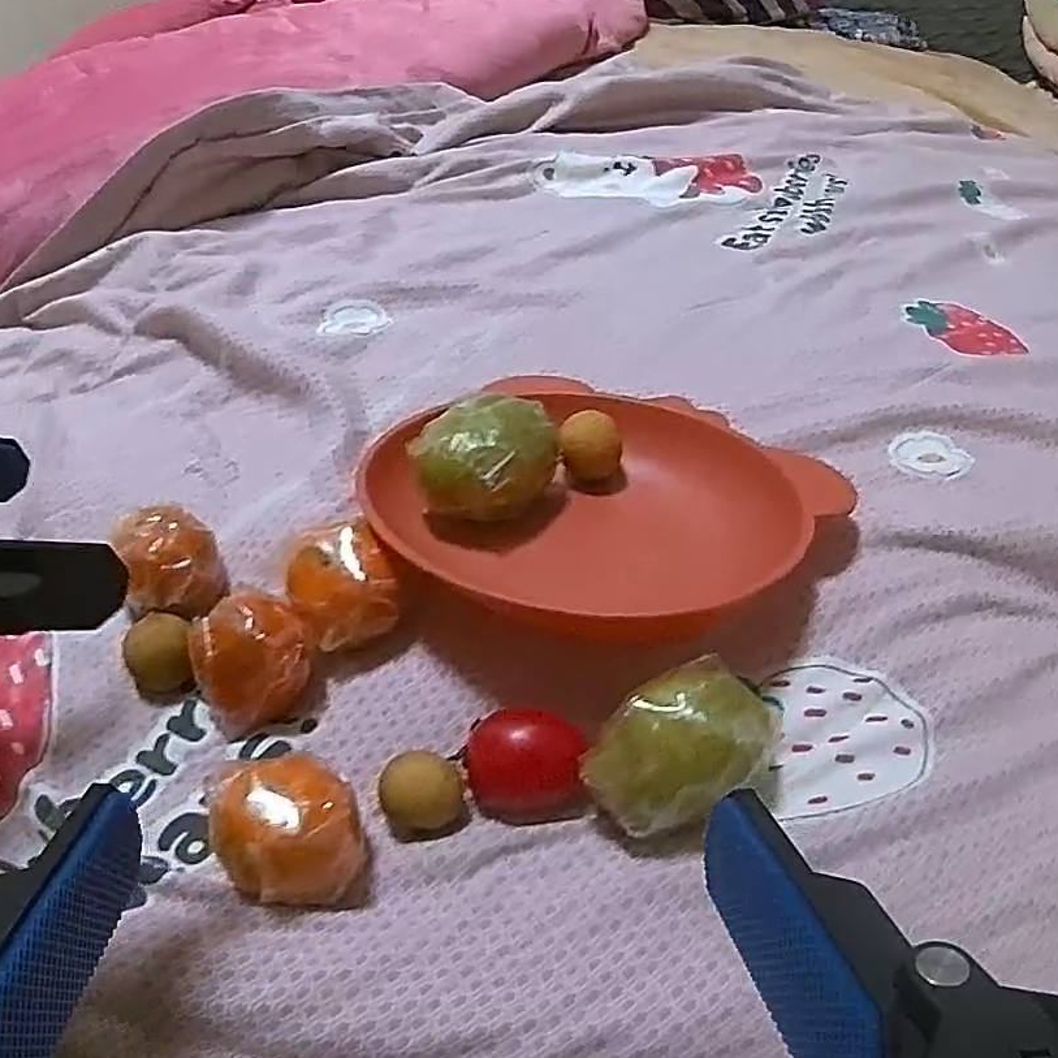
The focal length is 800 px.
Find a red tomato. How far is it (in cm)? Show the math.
Location: (529, 763)
Opposite edges: (460, 766), (582, 766)
Span in the image = 582 - 460 = 122 px
True span: about 3.3 cm
Distance from the camera = focal length * true span / span in the image = 800 * 3.3 / 122 = 21.6 cm
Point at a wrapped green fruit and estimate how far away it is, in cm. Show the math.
Location: (486, 457)
Opposite edges: (415, 483), (560, 439)
Span in the image = sqrt((560 - 415)^2 + (483 - 439)^2) = 152 px
True span: about 5.3 cm
Distance from the camera = focal length * true span / span in the image = 800 * 5.3 / 152 = 27.9 cm
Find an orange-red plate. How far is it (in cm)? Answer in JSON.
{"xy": [678, 539], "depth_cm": 26.3}
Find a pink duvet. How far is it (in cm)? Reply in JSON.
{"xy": [223, 83], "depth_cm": 53.0}
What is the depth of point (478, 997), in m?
0.17
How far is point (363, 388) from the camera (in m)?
0.35
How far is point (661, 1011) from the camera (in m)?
0.16
